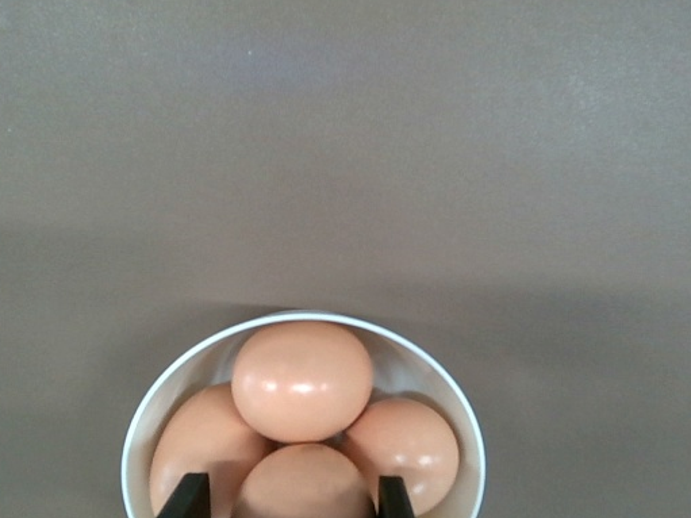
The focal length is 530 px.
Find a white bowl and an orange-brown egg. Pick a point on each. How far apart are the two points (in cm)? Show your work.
White bowl: at (404, 369), depth ≈ 19.4 cm
Orange-brown egg: at (402, 438), depth ≈ 17.0 cm
Offset in the image plane ≈ 2.0 cm
Depth offset = 19.4 - 17.0 = 2.4 cm
Distance = sqrt(offset in the image plane^2 + depth offset^2) = sqrt(2.0^2 + 2.4^2) = 3.1 cm
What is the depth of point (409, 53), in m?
0.176
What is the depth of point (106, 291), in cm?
19.3
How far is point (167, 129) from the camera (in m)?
0.179
